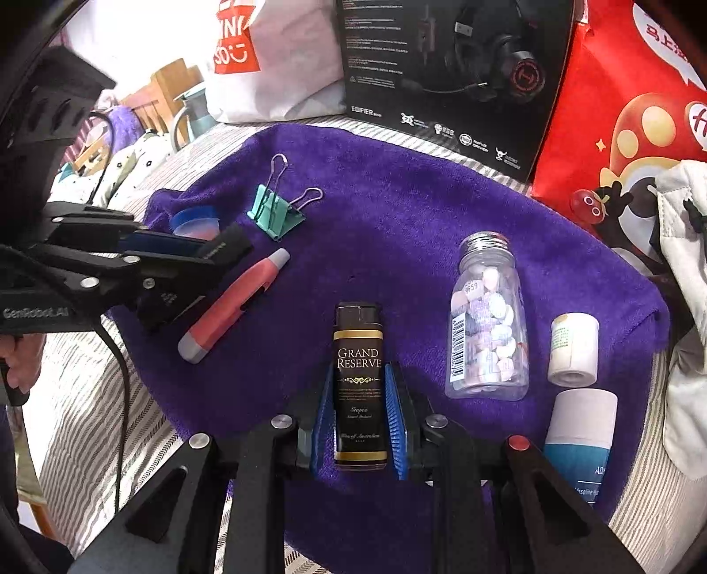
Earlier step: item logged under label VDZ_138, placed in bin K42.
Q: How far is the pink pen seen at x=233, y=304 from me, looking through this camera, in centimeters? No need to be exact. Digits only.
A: 14
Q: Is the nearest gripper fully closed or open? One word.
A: Open
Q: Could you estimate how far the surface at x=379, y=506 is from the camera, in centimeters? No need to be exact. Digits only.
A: 10
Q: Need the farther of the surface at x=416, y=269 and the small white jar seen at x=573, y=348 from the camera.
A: surface at x=416, y=269
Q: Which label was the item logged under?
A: The item was logged under label VDZ_138.
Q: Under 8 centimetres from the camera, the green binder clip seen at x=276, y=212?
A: No
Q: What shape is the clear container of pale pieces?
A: It is a roughly cylindrical bottle with a narrower neck.
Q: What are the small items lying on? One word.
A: Towel
